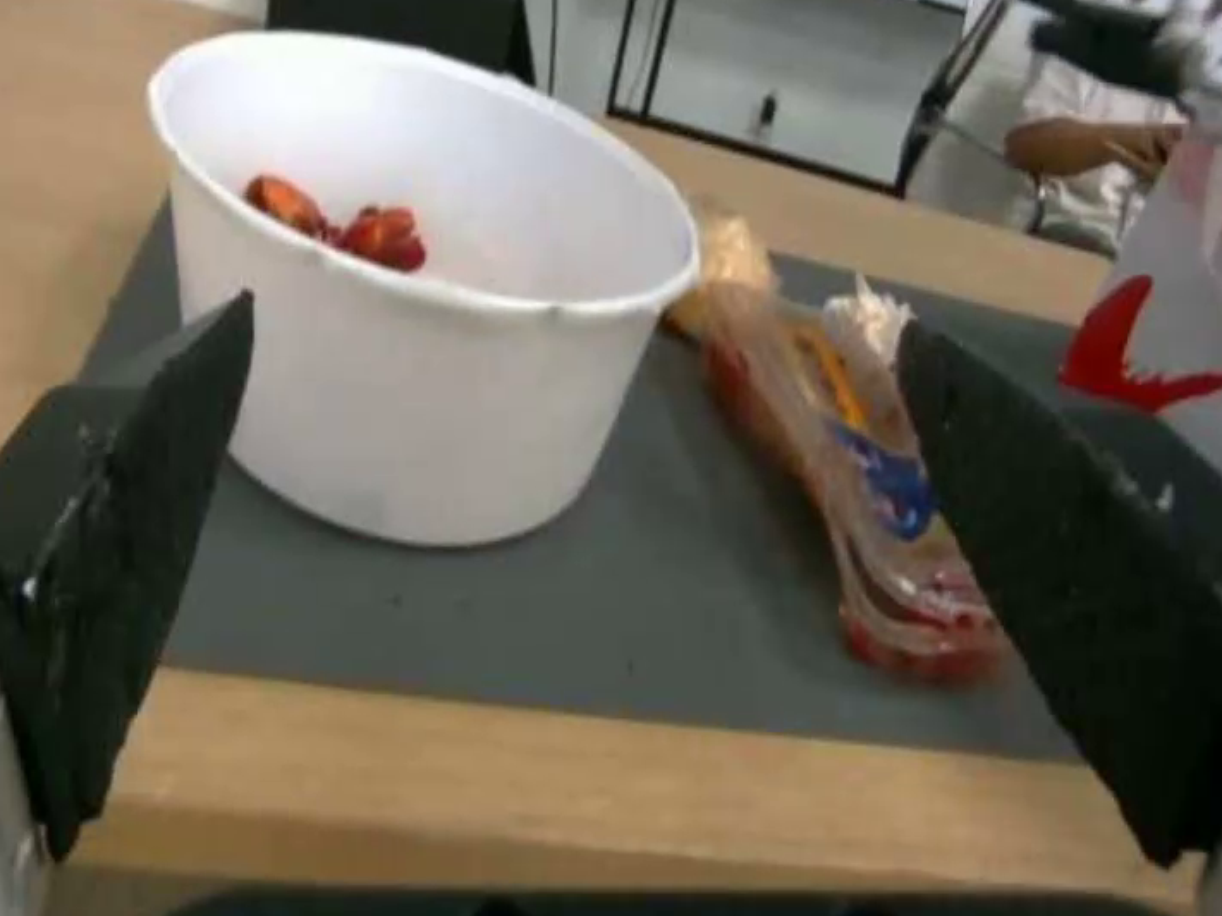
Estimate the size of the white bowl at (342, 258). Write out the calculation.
True size ≈ 17.8 cm
Edges: (173, 167), (618, 407)
Size in the image = √((618 - 173)² + (407 - 167)²) = 506 px
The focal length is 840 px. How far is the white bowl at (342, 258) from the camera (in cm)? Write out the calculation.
Depth = focal length · true size / size in the image = 840 · 17.8 / 506 = 29.5 cm
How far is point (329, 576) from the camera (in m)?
0.30
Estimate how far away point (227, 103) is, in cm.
38.9
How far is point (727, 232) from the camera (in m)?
0.51
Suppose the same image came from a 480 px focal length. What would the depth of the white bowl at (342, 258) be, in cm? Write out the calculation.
Depth = focal length · true size / size in the image = 480 · 17.8 / 506 = 16.9 cm
